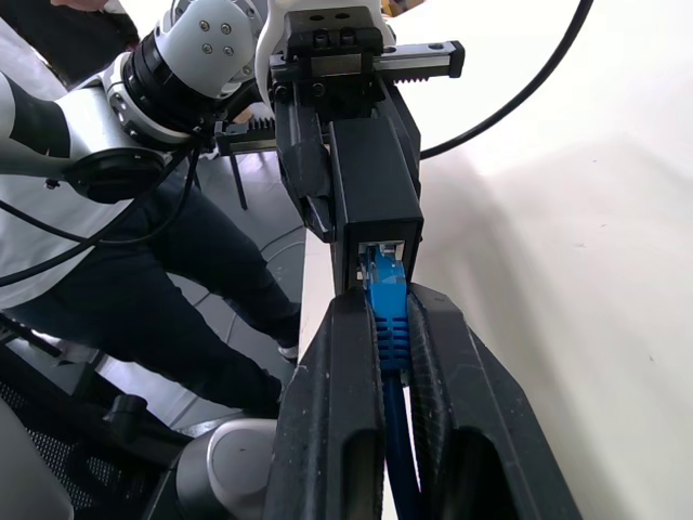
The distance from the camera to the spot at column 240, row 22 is 21 centimetres.
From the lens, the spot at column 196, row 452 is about 34 centimetres away.
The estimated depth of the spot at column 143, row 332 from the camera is 68 centimetres.
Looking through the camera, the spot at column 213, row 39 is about 22 centimetres away.
